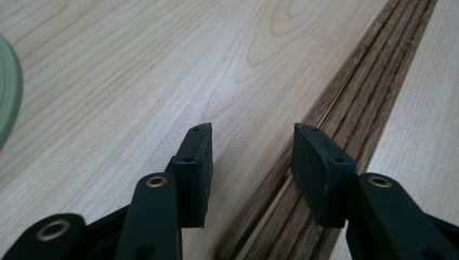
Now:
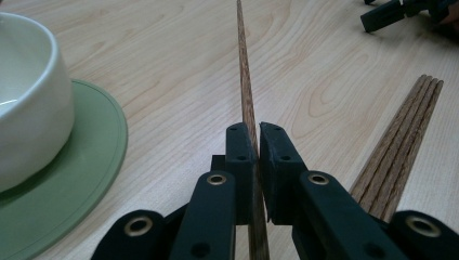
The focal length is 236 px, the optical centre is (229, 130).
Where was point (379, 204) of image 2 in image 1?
[356, 139]
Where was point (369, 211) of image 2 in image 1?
[344, 150]
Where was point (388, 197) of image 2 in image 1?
[368, 130]
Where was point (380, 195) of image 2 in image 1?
[358, 128]
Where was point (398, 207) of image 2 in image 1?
[381, 141]
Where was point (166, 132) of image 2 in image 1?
[77, 74]
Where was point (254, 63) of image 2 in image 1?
out of view
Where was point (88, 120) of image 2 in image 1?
out of view
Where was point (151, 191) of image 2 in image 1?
[56, 153]
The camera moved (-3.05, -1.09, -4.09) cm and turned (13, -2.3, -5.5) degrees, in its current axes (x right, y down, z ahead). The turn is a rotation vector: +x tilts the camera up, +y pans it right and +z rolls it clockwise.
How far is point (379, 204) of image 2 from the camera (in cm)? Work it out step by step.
Same point in image 1: (356, 139)
Lens distortion: small
Without the rotation = (356, 139) rotated by (-13, 2.3, 5.5) degrees = (370, 209)
Disparity in x = 370 - 379 = -9 px, too small to triangulate
Depth ≈ 15.3 cm
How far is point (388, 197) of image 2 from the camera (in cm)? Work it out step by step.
Same point in image 1: (368, 130)
Lens distortion: small
Without the rotation = (368, 130) rotated by (-13, 2.3, 5.5) degrees = (383, 200)
Disparity in x = 383 - 388 = -5 px, too small to triangulate
Depth ≈ 15.6 cm
